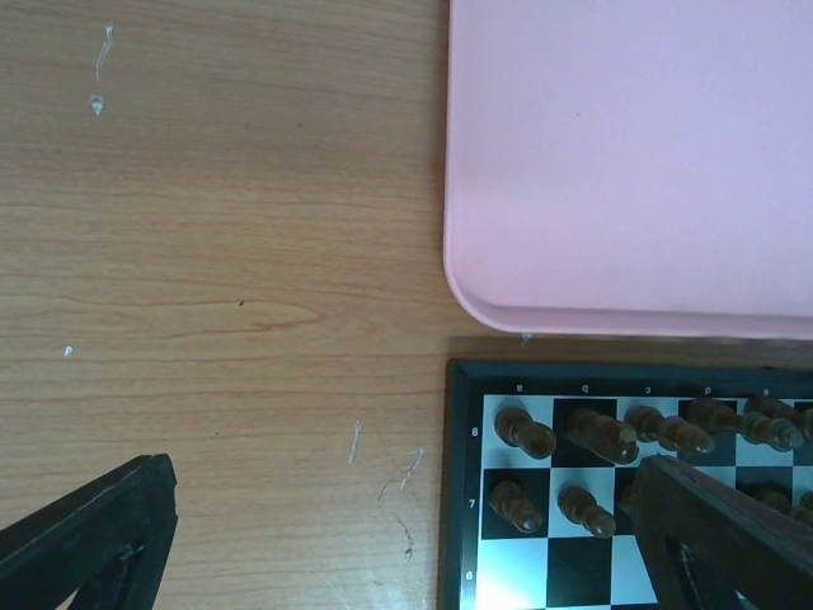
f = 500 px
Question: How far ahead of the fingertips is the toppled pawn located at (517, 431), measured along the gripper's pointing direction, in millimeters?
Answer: 90 mm.

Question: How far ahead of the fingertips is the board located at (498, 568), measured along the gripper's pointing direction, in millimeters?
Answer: 79 mm.

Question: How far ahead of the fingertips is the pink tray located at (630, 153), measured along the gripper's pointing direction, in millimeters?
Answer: 186 mm.

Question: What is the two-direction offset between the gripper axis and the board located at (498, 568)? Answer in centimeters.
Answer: 4.2 cm to the right, then 12.6 cm down.

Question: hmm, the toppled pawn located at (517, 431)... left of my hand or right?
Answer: Right.

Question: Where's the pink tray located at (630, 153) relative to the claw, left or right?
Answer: Right.

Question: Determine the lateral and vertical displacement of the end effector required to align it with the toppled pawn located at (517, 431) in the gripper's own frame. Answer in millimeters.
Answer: 46 mm to the right, then 58 mm down.

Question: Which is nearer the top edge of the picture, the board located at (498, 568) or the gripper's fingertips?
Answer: The gripper's fingertips.

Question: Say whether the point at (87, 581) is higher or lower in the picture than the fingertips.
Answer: Lower.

